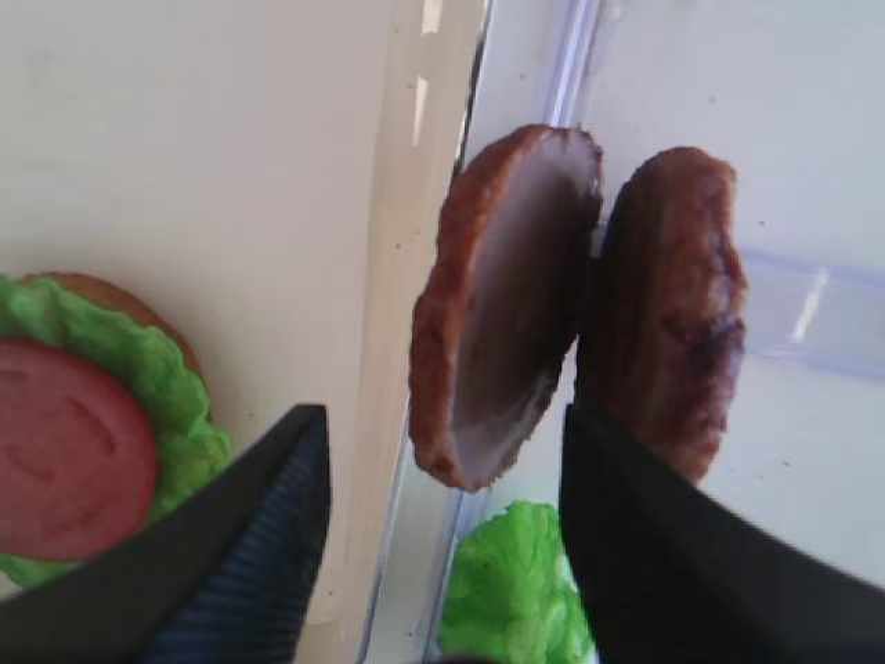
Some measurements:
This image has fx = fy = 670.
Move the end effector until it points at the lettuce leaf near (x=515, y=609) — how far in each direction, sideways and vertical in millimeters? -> right by 25 mm and down by 114 mm
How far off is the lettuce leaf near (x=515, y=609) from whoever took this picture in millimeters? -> 234 mm
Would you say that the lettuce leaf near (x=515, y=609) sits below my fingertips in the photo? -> yes
